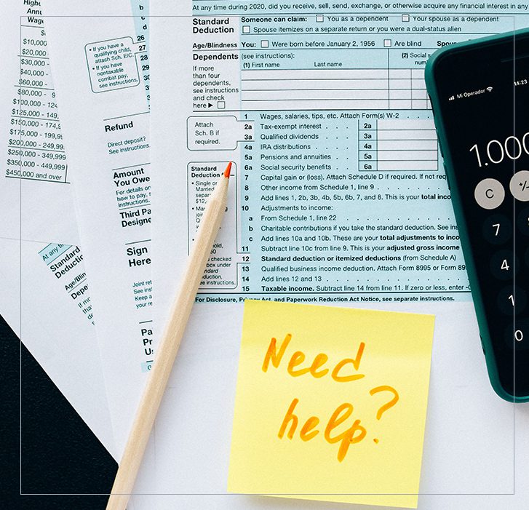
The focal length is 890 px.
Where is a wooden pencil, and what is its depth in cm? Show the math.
Pixel: (167, 348)
Endpoints: (115, 508), (228, 164)
Apparent span = sqrt((228 - 115)^2 + (508 - 164)^2) = 362 px
Actual span ≈ 14.4 cm
Depth = focal length * actual span / apparent span = 890 * 14.4 / 362 = 35.4 cm
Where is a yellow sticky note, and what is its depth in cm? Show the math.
Pixel: (331, 404)
Endpoints: (300, 497), (360, 311)
Apparent span = sqrt((360 - 300)^2 + (497 - 311)^2) = 195 px
Actual span ≈ 7.8 cm
Depth = focal length * actual span / apparent span = 890 * 7.8 / 195 = 35.6 cm
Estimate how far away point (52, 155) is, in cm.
36.4
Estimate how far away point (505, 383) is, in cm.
35.2
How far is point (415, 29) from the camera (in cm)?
35.4
